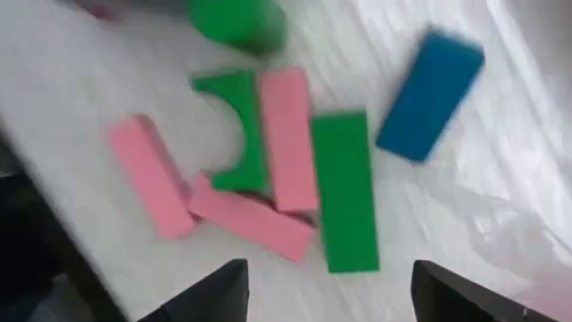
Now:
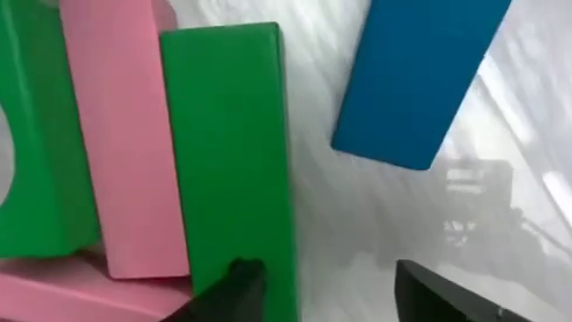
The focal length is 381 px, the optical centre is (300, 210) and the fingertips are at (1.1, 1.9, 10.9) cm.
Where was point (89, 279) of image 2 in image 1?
[263, 209]
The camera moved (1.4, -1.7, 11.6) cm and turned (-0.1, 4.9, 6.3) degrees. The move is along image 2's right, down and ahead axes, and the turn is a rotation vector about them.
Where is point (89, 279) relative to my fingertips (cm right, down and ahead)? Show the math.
In image 1: (263, 209)
Lens distortion: small
With the camera's turn undone = (263, 209) rotated by (0.1, -4.9, -6.3) degrees = (230, 214)
Shift in x = 230 - 89 = 141 px
Pixels from centre = 230 - 300 = -70 px
Depth = (focal length × move right - pixels from centre × move ahead) / shift = (381 × 1.4 - (-70) × 11.6) / 141 = (533.4 - (-812)) / 141 = 1345.4 / 141 = 9.5 cm
Right of the camera = (x - centre x) × depth / focal length = (89 - 300) × 9.5 / 381 = -5.3 cm
Down from the camera = (y - centre y) × depth / focal length = (279 - 210) × 9.5 / 381 = 1.7 cm
Offset = (right, down, depth) - fingertips = (-5.3, 1.7, 9.5) - (1.1, 1.9, 10.9) = (-6.4, -0.2, -1.4) cm
Is that point where the fingertips would close? no
